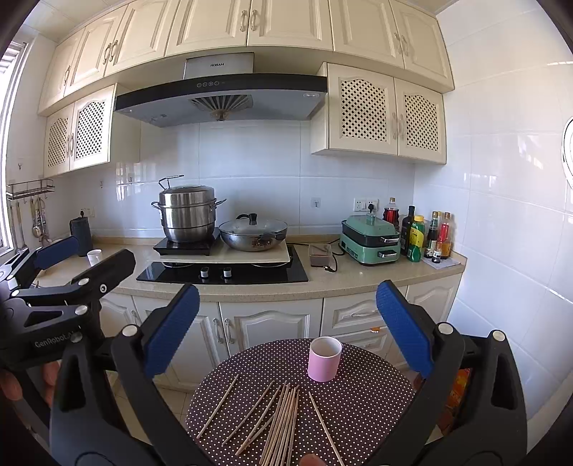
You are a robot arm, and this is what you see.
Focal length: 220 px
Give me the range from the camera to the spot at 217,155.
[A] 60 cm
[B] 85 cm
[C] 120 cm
C
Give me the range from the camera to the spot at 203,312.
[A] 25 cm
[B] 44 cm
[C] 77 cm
C
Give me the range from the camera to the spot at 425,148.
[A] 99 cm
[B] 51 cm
A
